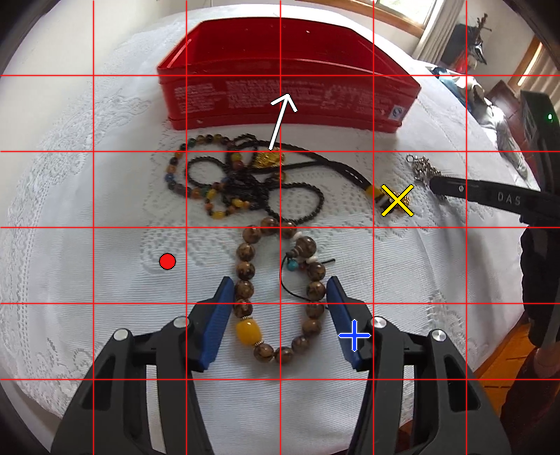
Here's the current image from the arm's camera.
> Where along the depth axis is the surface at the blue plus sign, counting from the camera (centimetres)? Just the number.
7.3
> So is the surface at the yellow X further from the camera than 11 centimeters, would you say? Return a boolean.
True
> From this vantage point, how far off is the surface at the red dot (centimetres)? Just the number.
12.5
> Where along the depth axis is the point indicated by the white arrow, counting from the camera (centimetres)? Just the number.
15.7
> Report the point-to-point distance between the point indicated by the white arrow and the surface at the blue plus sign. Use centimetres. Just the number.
17.8
